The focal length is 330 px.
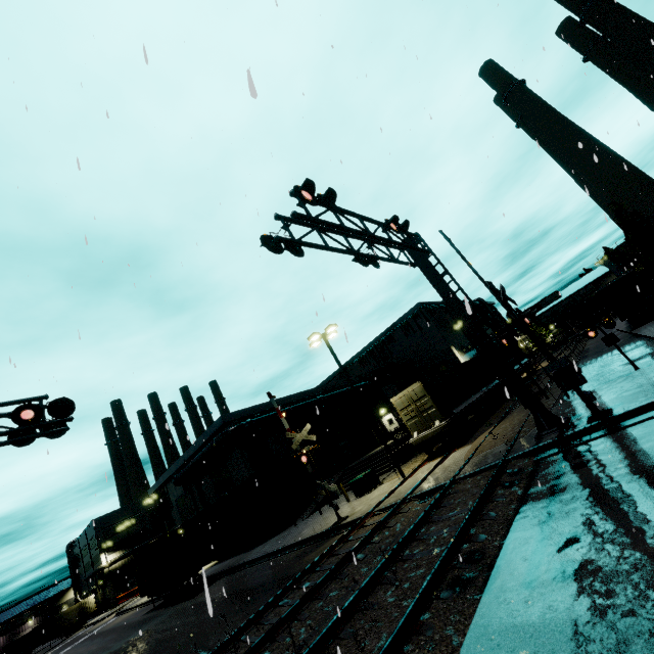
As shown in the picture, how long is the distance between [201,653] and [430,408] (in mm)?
14583

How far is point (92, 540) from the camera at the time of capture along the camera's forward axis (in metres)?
63.2

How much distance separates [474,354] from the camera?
51.9 meters

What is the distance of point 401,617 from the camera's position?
230 inches

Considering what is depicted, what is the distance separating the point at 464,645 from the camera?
4.55 metres

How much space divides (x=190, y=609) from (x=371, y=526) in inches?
512

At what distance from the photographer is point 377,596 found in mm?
7121

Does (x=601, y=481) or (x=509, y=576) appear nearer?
(x=509, y=576)

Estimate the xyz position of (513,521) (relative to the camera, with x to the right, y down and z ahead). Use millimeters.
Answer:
(4081, 4260, 7156)

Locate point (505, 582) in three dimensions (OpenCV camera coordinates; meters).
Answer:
(2.91, 4.18, 5.34)

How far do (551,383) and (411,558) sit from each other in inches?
703

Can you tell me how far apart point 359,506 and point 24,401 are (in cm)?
1536

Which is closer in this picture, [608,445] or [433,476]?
[608,445]

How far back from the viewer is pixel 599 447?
27.6 feet

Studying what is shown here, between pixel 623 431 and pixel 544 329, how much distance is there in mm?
76307

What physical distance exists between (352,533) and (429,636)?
888cm

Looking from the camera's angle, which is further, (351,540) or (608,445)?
(351,540)

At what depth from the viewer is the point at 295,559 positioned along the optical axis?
15375 mm

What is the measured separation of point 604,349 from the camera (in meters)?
26.0

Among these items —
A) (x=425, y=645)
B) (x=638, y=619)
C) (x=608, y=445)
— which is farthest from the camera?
(x=608, y=445)

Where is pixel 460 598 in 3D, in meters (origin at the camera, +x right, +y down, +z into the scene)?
(2.25, 4.57, 5.51)

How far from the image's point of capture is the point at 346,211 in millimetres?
10031

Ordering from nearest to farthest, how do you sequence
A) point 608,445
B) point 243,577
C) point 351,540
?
point 608,445 → point 351,540 → point 243,577
